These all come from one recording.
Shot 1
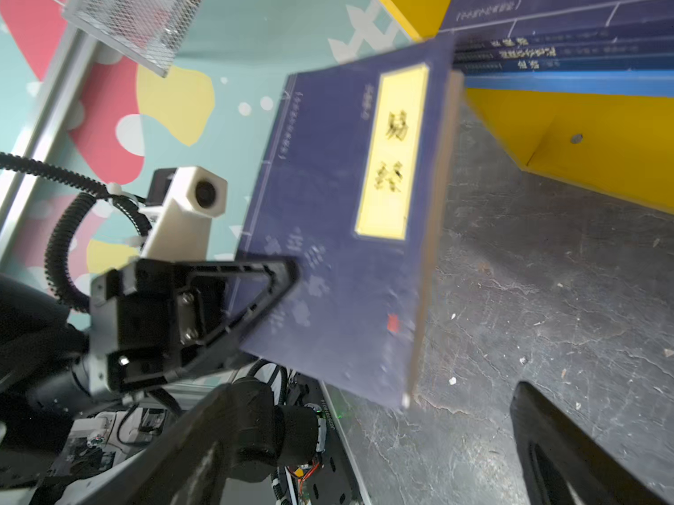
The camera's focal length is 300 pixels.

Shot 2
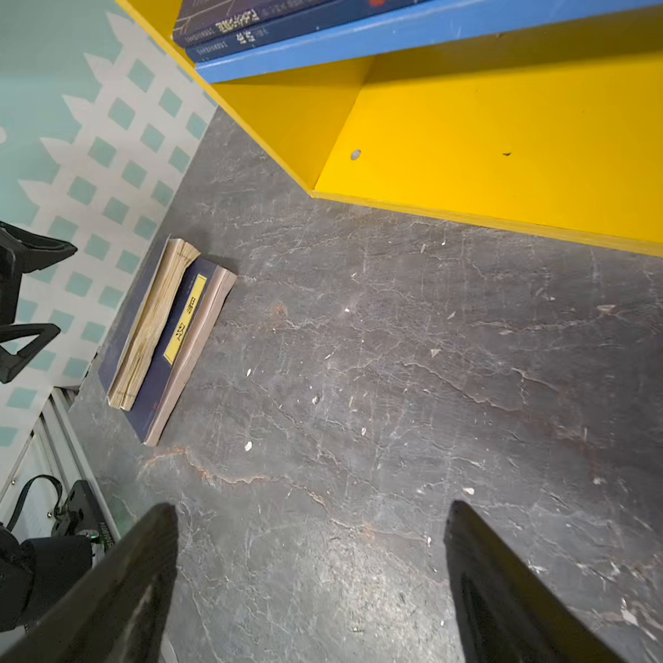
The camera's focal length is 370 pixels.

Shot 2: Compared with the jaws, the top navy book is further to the left in the image.
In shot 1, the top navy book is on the right.
